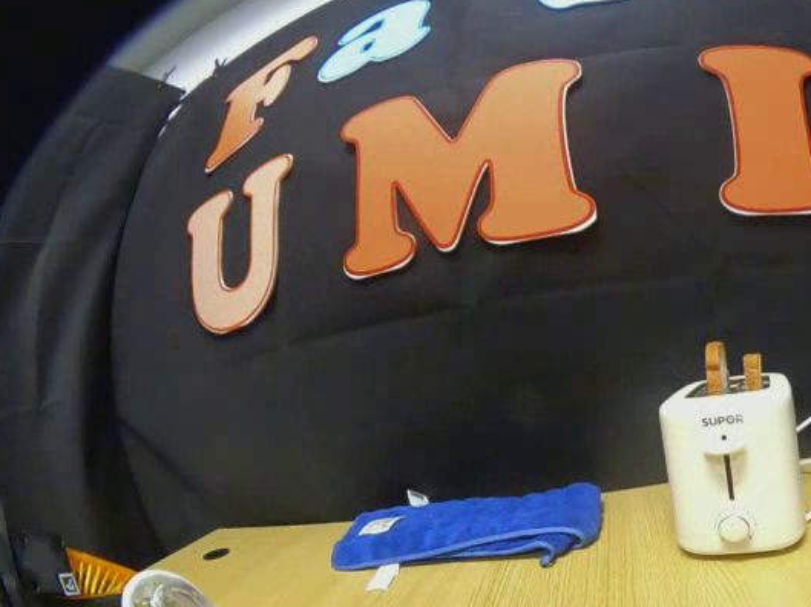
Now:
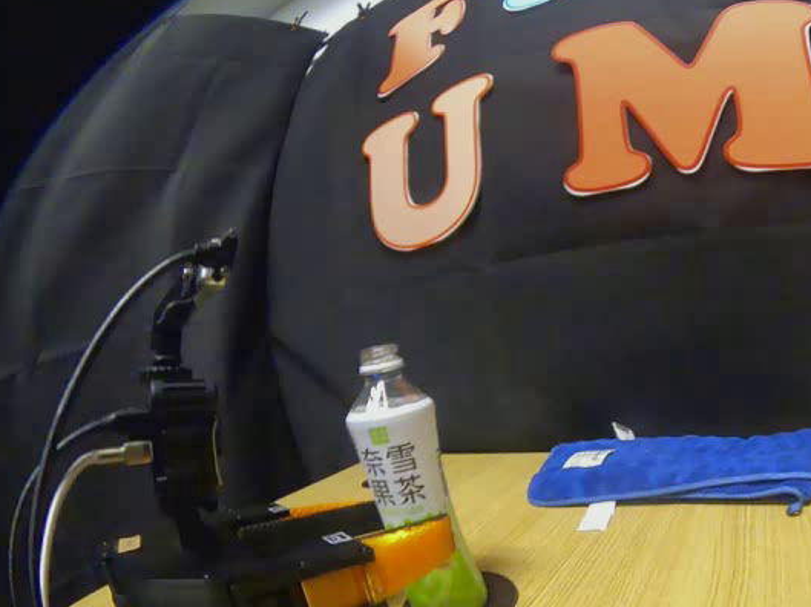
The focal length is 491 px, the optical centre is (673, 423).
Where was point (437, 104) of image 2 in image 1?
[247, 185]
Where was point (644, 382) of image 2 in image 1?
[434, 449]
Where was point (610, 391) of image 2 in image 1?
[406, 460]
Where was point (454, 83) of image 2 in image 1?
[262, 162]
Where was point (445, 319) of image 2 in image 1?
[258, 397]
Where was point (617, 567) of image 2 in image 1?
out of view
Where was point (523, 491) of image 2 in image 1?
[327, 558]
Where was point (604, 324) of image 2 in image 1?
[385, 397]
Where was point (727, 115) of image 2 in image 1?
[481, 190]
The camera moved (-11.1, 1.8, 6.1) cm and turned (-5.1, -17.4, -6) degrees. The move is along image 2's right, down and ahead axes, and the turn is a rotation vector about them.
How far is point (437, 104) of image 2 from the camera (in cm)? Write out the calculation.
In image 1: (247, 185)
Lens distortion: too large to triangulate
Estimated depth ~ 57.0 cm
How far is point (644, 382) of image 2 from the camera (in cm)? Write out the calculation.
In image 1: (434, 449)
Lens distortion: too large to triangulate
Estimated depth ~ 68.2 cm
